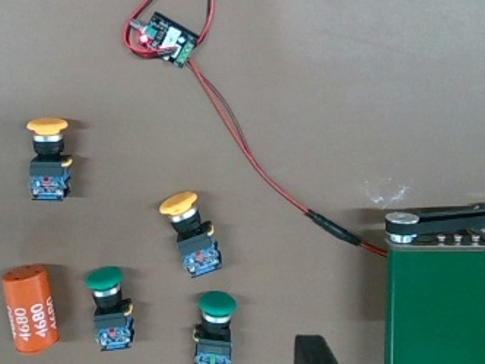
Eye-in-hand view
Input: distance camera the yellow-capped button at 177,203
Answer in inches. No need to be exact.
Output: About 22 inches.
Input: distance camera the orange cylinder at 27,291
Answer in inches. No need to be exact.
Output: About 22 inches.
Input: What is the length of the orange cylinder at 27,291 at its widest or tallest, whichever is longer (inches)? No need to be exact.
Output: About 3 inches.
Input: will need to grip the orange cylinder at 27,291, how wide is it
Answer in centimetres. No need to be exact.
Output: About 5 centimetres.
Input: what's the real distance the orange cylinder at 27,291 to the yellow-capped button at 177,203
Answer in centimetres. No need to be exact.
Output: About 17 centimetres.
